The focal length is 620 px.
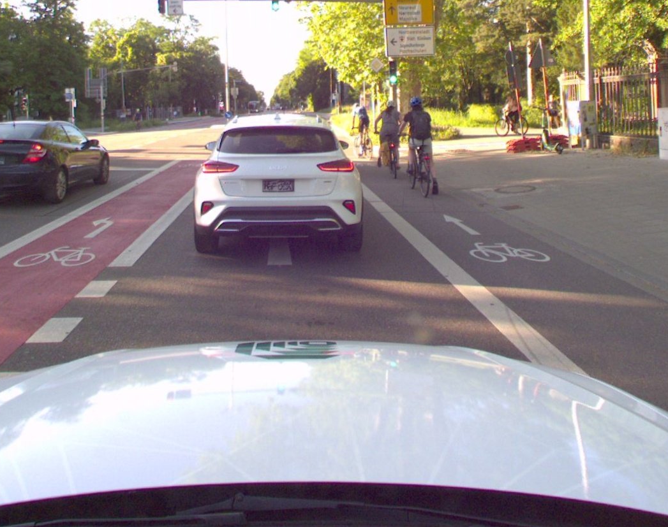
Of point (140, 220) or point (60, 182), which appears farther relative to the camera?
point (60, 182)

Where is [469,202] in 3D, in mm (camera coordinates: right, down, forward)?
(2165, -1012, 10381)

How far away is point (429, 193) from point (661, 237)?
4.56 meters

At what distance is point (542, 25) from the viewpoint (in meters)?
72.7

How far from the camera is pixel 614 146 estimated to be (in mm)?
15848

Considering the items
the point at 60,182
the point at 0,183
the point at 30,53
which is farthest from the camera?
the point at 30,53

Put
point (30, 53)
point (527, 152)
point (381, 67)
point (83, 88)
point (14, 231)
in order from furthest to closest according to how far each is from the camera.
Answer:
point (83, 88), point (30, 53), point (381, 67), point (527, 152), point (14, 231)

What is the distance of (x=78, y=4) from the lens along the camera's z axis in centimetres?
5996

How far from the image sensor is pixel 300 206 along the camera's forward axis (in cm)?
617

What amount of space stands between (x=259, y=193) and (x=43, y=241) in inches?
117

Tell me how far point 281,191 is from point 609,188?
6.40 metres

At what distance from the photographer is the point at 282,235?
20.6 feet

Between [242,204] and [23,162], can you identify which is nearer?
[242,204]

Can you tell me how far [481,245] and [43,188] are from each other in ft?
22.3

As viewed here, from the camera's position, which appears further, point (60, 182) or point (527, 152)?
point (527, 152)

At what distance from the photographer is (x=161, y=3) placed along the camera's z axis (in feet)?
67.3

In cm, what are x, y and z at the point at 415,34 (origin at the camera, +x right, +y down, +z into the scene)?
(290, -803, 2132)

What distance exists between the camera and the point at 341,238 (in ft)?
22.0

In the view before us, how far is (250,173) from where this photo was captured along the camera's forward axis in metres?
6.06

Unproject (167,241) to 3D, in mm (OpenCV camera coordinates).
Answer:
(-1972, -246, 7271)

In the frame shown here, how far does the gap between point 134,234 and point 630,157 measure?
10.9m

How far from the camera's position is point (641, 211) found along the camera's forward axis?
8.54 meters

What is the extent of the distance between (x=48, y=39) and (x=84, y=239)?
59.2m
